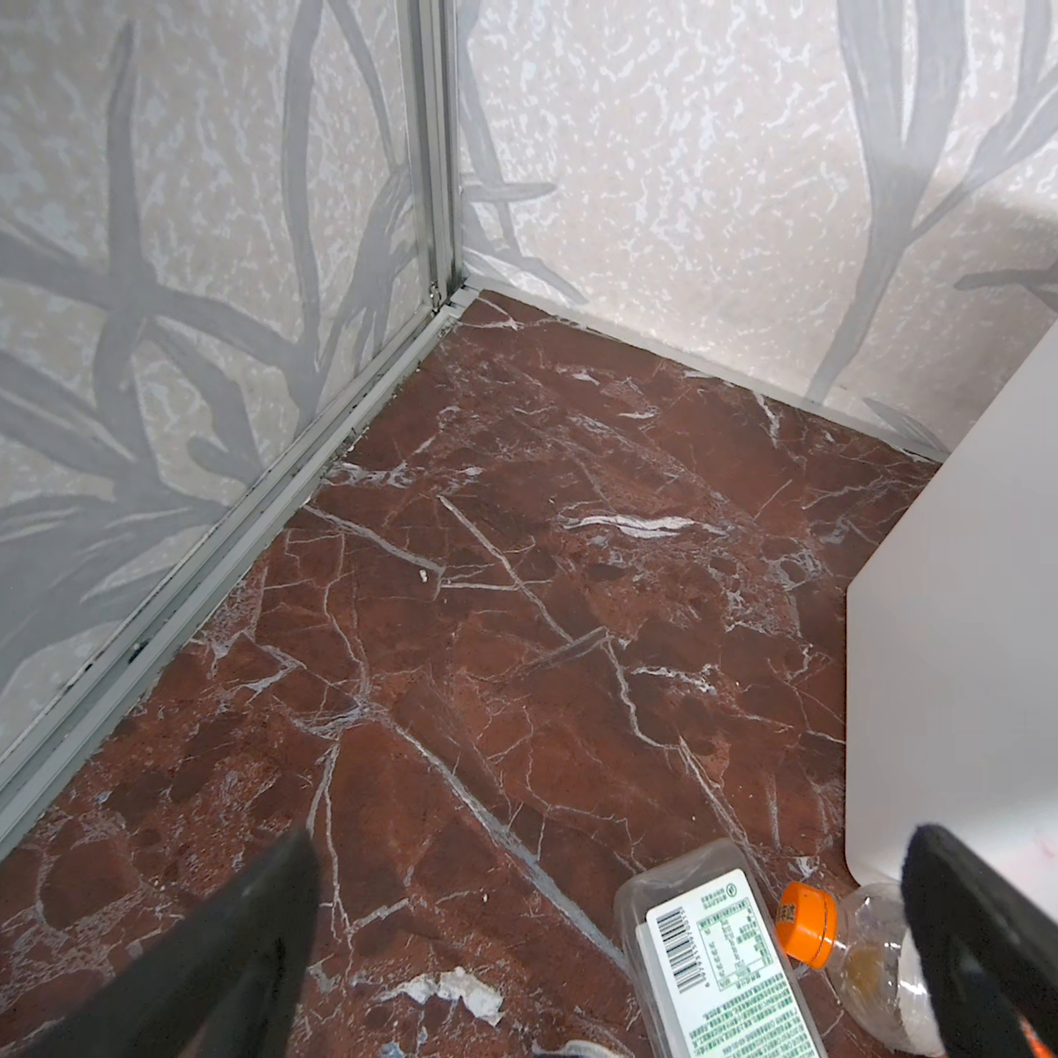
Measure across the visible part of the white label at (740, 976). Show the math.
Real size ≈ 5.2 cm
Edge pixels: (673, 1003), (780, 961)
Apparent size = √((780 − 673)² + (1003 − 961)²) = 115 px
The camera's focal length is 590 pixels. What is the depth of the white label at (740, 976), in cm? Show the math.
Depth = focal length × real size ÷ apparent size = 590 × 5.2 ÷ 115 = 26.7 cm
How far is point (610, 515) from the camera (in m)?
0.445
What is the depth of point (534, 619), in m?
0.386
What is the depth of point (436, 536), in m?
0.409
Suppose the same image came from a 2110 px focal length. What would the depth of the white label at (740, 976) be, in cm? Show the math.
Depth = focal length × real size ÷ apparent size = 2110 × 5.2 ÷ 115 = 95.4 cm
